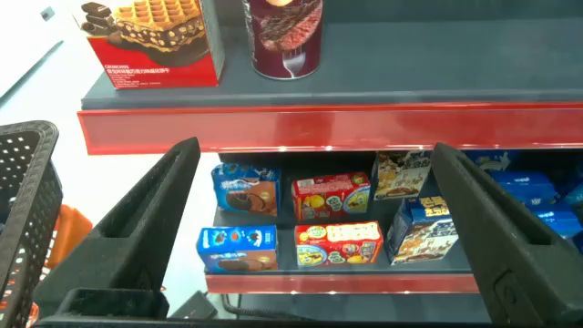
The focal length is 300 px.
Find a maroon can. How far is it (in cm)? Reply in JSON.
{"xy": [284, 21], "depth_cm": 22.3}
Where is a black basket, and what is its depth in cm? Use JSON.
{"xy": [31, 194], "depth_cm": 25.7}
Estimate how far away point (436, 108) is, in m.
0.239
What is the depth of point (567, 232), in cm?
47.4
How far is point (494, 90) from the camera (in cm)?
24.4
